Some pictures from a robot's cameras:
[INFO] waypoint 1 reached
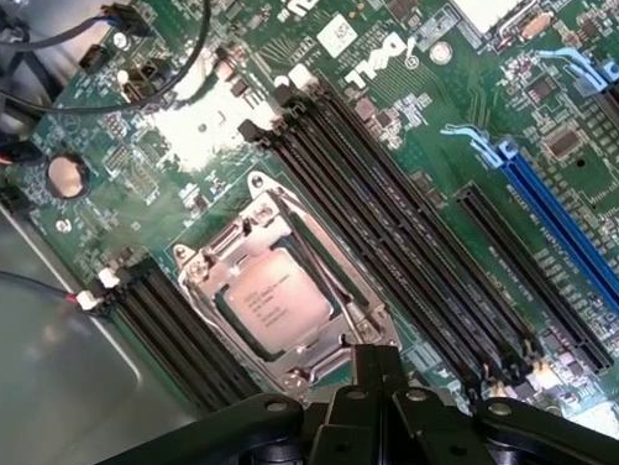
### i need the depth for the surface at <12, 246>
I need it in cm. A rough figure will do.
26 centimetres

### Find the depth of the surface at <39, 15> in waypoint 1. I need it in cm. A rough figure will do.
25 centimetres

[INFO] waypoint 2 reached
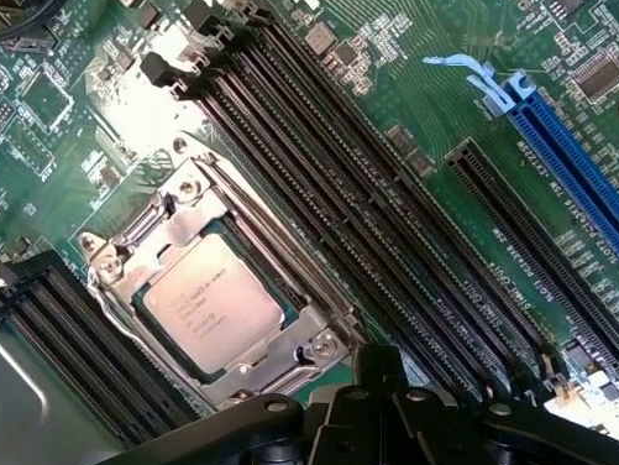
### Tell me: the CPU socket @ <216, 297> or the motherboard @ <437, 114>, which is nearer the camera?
the motherboard

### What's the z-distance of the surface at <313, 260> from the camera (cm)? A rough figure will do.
16 centimetres

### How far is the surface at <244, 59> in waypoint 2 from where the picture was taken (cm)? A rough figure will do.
15 centimetres

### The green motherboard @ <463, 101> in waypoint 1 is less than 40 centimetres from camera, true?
yes

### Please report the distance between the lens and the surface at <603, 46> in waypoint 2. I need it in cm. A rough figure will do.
12 centimetres

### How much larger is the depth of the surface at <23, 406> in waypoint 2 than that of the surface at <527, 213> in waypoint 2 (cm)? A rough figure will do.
7 centimetres

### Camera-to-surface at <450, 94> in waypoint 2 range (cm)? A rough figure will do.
14 centimetres

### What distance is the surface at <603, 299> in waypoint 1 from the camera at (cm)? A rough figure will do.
18 centimetres

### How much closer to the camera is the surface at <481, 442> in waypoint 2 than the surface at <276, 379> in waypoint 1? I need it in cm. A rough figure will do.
15 centimetres

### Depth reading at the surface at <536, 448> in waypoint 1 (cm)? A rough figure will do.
9 centimetres

